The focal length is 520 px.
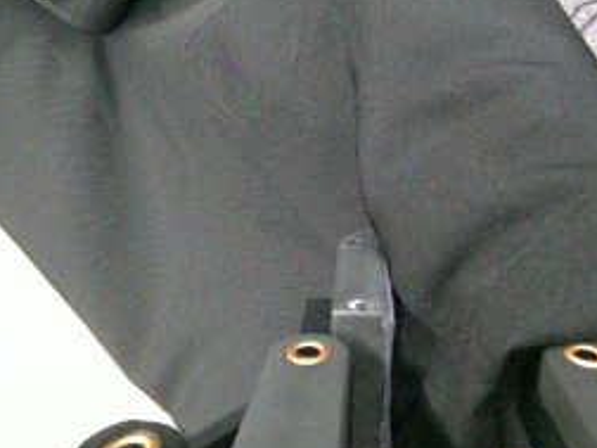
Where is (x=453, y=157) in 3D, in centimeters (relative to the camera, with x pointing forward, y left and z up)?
(8.4, -2.6, 1.1)

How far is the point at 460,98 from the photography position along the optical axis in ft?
0.279

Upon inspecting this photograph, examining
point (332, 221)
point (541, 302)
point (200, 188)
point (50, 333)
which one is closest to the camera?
point (541, 302)

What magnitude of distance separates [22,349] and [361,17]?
0.441m

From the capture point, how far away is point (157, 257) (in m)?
0.171

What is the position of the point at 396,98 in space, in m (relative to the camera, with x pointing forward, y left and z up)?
(0.092, -0.018, 0.023)

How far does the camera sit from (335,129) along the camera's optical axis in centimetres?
12.7

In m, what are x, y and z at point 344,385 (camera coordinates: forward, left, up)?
(0.063, -0.006, -0.020)

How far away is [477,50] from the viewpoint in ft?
0.280

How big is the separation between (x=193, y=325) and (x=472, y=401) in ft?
0.340

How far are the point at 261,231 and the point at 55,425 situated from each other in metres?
0.349

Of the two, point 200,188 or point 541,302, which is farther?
point 200,188

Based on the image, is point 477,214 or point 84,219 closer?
point 477,214

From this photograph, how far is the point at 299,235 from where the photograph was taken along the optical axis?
0.135m

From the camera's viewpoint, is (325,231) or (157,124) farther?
(157,124)

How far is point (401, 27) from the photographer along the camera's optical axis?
0.094 m

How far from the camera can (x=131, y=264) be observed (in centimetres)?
17.3

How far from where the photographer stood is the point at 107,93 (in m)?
0.183

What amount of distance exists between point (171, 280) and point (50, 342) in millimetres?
329

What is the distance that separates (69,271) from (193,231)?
0.145 ft

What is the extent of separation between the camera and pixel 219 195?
164mm

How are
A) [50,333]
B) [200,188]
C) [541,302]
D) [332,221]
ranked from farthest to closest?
[50,333], [200,188], [332,221], [541,302]
